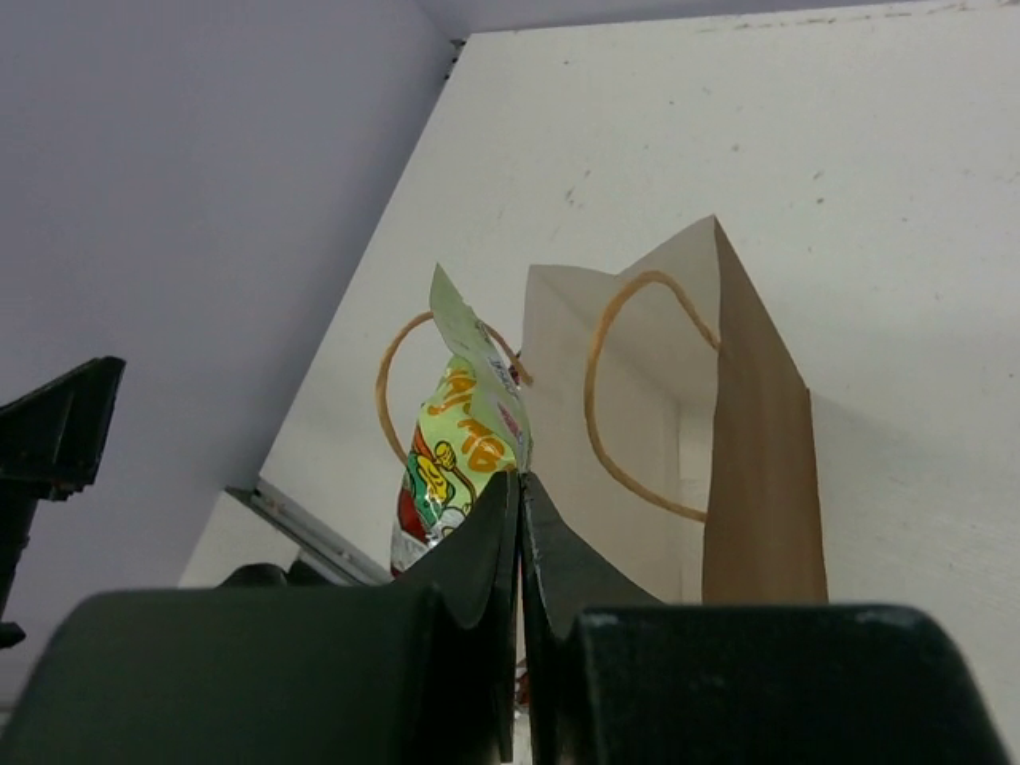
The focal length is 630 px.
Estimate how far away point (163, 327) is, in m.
0.753
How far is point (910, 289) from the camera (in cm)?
49.0
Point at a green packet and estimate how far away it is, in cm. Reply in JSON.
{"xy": [472, 434], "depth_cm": 15.8}
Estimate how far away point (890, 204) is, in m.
0.519
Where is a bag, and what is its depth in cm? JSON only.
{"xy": [671, 410], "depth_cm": 52.8}
